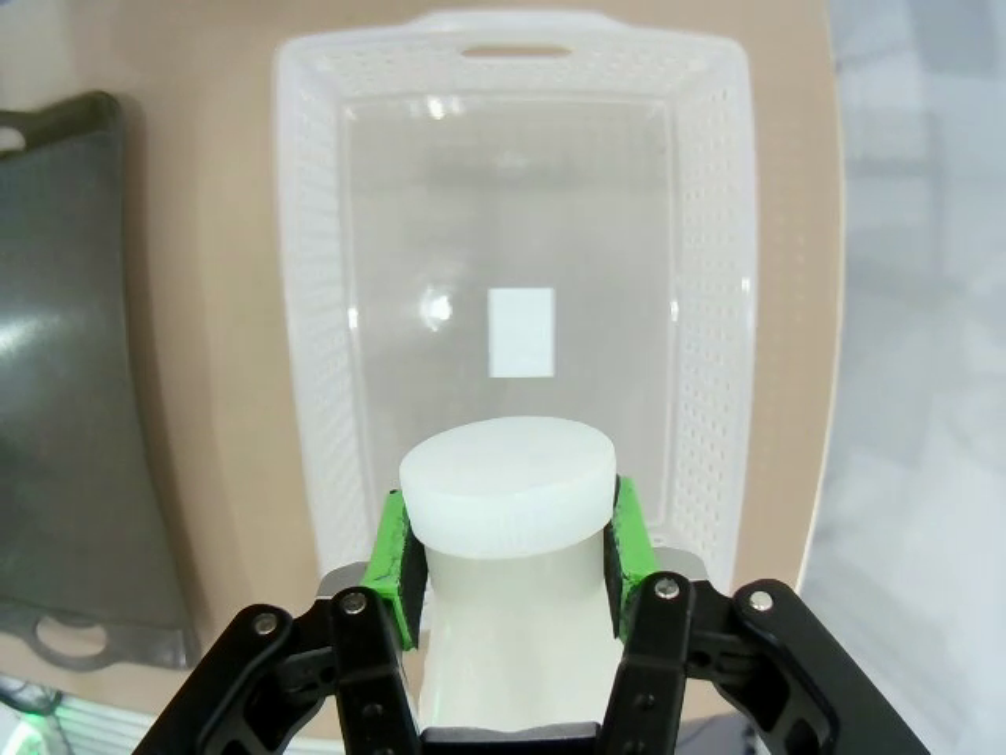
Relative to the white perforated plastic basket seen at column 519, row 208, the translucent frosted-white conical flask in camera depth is closer.
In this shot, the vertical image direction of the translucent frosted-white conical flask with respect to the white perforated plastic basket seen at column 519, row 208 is down.
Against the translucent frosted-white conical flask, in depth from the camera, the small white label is farther.
